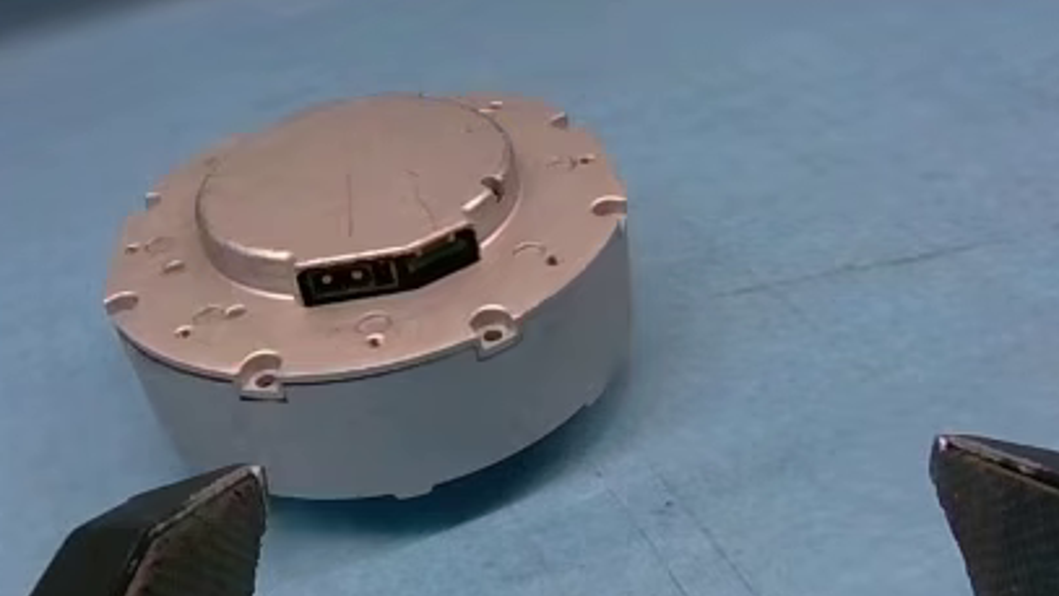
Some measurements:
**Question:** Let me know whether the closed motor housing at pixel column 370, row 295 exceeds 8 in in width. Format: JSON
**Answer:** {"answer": false}

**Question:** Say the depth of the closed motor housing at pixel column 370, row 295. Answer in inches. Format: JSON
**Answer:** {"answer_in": 6.8}

